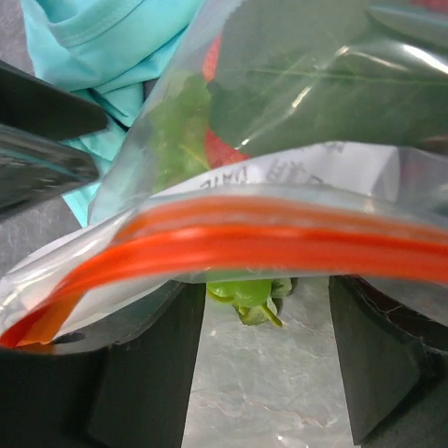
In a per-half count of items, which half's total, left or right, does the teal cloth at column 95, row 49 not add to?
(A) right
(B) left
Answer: A
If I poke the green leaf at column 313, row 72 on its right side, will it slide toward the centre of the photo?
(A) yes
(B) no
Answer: A
